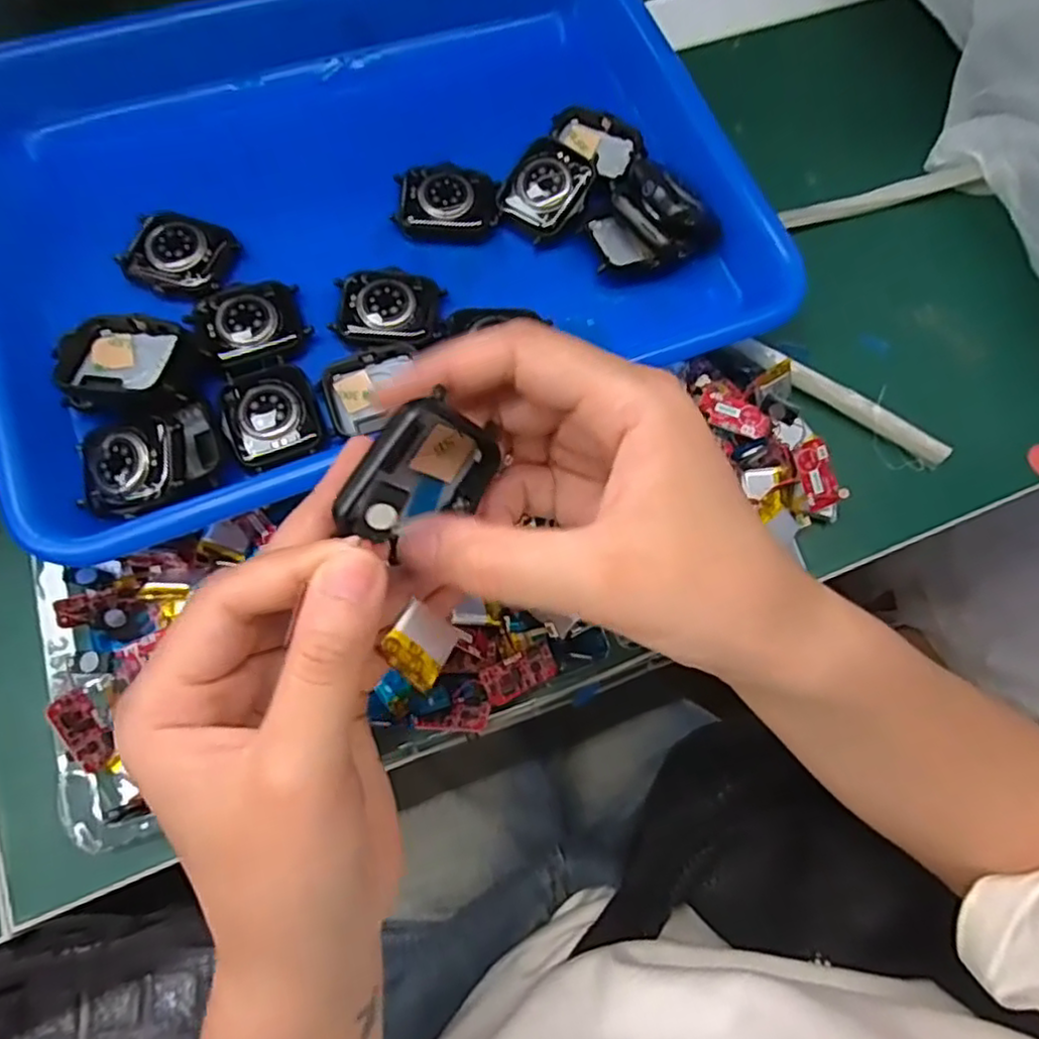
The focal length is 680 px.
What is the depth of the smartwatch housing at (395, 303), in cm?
29.1
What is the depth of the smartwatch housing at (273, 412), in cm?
27.4
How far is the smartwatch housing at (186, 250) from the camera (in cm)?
29.1
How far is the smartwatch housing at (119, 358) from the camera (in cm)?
26.3
